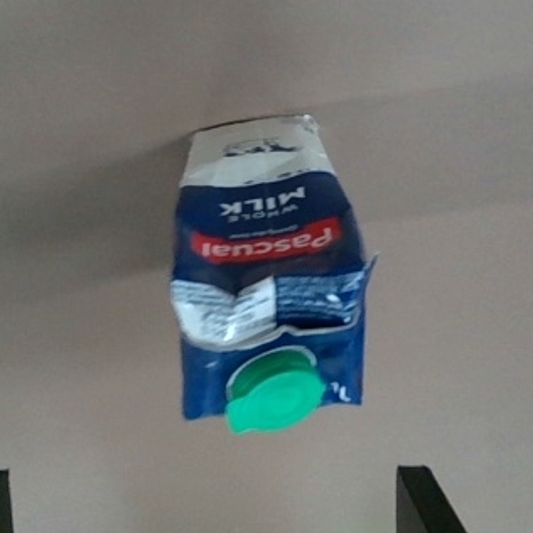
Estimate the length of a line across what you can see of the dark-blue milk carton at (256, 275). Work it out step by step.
True span: about 6.6 cm
Opposite edges: (171, 285), (372, 263)
Span in the image = sqrt((372 - 171)^2 + (285 - 263)^2) = 202 px
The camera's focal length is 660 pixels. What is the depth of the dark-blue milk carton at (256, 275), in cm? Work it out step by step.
Distance from the camera = focal length * true span / span in the image = 660 * 6.6 / 202 = 21.6 cm
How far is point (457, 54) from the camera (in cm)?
37.1
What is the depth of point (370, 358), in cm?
47.5
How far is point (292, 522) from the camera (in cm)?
56.0
